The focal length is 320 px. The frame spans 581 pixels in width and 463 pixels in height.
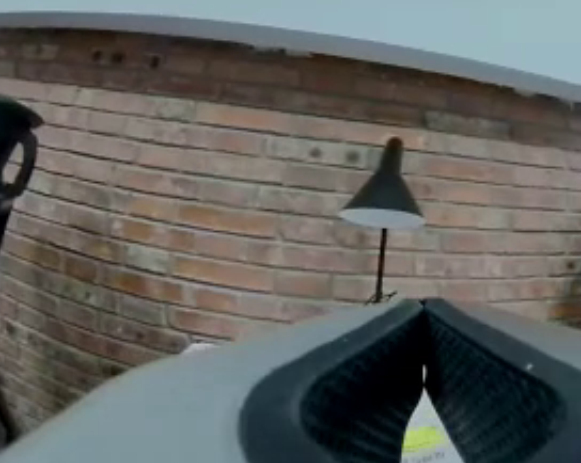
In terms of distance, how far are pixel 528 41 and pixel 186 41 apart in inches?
33.91

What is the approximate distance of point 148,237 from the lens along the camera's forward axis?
0.809 meters

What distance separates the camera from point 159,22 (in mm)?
671

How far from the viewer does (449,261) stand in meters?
0.706

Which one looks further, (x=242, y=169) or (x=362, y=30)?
(x=242, y=169)

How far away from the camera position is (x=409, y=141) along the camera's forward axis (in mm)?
702

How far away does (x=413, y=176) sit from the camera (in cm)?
70.6

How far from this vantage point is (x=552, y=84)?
52.6 centimetres

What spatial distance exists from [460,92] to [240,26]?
0.551 metres

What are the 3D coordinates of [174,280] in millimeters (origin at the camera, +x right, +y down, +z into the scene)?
(-269, 116, 805)

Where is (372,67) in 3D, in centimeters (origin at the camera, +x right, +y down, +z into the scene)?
(18.1, -39.9, 70.3)

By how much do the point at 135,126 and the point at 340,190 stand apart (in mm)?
531

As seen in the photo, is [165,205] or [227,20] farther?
[165,205]

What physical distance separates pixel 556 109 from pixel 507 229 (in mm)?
384

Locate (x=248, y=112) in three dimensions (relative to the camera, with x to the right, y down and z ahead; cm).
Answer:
(-10.9, -27.3, 75.6)

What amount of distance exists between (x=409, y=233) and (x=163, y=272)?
574mm

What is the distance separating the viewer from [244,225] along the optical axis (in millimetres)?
771

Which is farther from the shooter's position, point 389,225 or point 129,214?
point 129,214

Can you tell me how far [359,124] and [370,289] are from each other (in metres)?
0.383

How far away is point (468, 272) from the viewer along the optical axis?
2.297 feet

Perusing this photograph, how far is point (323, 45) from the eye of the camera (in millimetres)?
635
